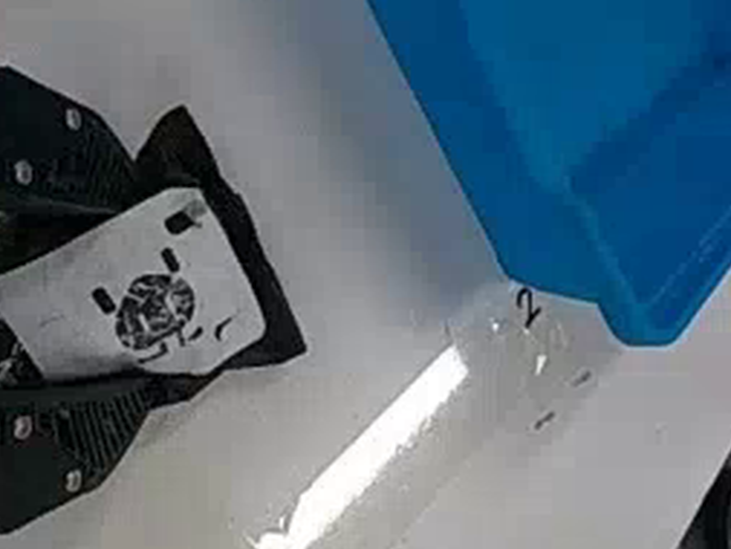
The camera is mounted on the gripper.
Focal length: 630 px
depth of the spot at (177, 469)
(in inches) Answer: I'd say 10.1 inches.
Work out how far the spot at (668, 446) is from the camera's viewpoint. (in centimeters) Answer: The camera is 45.6 centimeters from the spot at (668, 446).
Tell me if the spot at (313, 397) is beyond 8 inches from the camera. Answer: yes
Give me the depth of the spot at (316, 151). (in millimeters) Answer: Estimated at 301 millimeters.
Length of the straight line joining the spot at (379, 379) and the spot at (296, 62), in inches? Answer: Estimated: 6.3 inches.
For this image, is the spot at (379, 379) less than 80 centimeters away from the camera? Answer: yes
